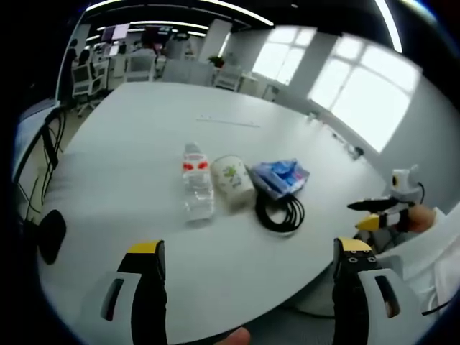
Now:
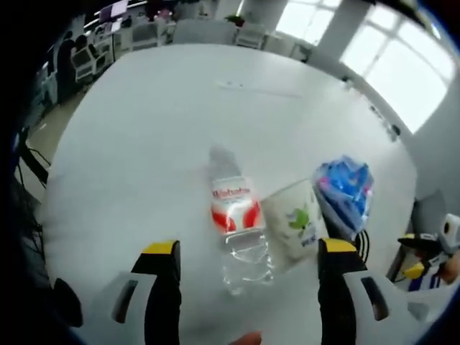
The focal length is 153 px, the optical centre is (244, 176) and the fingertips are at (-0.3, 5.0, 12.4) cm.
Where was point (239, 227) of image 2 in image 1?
[195, 169]
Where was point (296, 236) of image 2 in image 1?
[229, 182]
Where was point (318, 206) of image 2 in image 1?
[245, 170]
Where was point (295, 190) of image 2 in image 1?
[229, 158]
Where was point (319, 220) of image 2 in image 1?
[245, 175]
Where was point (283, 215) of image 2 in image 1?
[221, 171]
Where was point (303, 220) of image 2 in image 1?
[232, 172]
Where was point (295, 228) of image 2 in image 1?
[228, 176]
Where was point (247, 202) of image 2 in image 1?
[201, 160]
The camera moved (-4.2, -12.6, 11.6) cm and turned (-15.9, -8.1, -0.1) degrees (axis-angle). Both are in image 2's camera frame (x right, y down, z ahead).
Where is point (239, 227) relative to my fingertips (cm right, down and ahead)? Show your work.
Match in image 1: (195, 169)
Lens distortion: small
Corrected for the turn = (195, 169) rotated by (15.9, 8.1, 0.1) degrees = (216, 126)
Shift in y = 126 - 227 = -101 px
Pixels from centre = 126 - 176 = -50 px
Depth = (focal length · move down - pixels from centre · move ahead) / shift = (153 · (-12.6) - (-50) · 11.6) / (-101) = (-1927.8 - (-580)) / (-101) = -1347.8 / (-101) = 13.3 cm
Right of the camera = (x - centre x) · depth / focal length = (239 - 244) · 13.3 / 153 = -0.4 cm
Down from the camera = (y - centre y) · depth / focal length = (227 - 176) · 13.3 / 153 = 4.4 cm
From the fingertips = (right, down, depth) - fingertips = (-0.4, 4.4, 13.3) - (-0.3, 5.0, 12.4) = (-0.1, -0.6, 0.9) cm
Between the fingers? maybe
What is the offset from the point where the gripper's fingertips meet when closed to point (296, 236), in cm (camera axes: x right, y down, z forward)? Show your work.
Match in image 1: (229, 182)
Lens distortion: small
Corrected for the turn = (229, 182) rotated by (15.9, 8.1, 0.1) degrees = (251, 139)
Shift in y = 139 - 236 = -97 px
Pixels from centre = 139 - 176 = -37 px
Depth = (focal length · move down - pixels from centre · move ahead) / shift = (153 · (-12.6) - (-37) · 11.6) / (-97) = (-1927.8 - (-429.2)) / (-97) = -1498.6 / (-97) = 15.4 cm
Right of the camera ≈ 5.8 cm
Down from the camera ≈ 6.7 cm
From the fingertips = (right, down, depth) - fingertips = (5.8, 6.7, 15.4) - (-0.3, 5.0, 12.4) = (6.1, 1.7, 3.0) cm
Between the fingers? no
